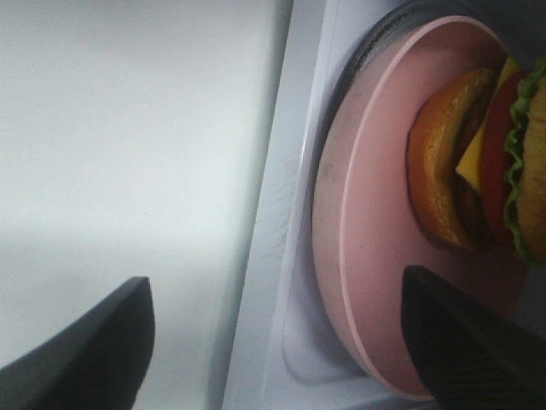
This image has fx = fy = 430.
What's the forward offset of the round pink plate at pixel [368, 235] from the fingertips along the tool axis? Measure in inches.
4.5

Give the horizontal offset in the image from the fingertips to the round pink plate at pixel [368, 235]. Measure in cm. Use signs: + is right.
5.7

